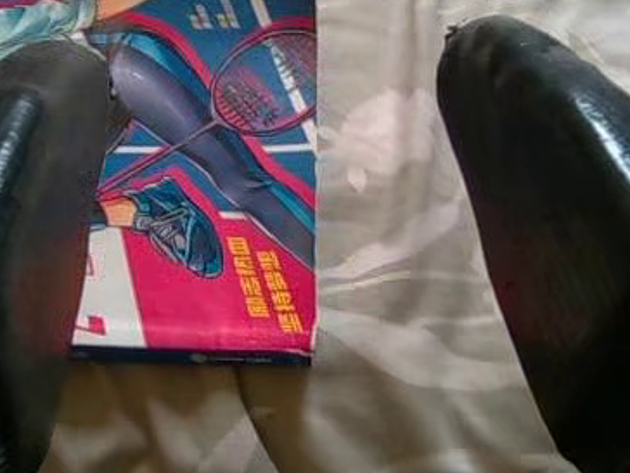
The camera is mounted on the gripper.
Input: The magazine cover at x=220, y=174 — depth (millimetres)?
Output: 234
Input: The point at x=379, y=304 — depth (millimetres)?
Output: 232
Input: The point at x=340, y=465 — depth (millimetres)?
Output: 219
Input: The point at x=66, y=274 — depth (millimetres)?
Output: 75
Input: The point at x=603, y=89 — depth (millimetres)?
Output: 71
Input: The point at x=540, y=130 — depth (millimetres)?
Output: 71
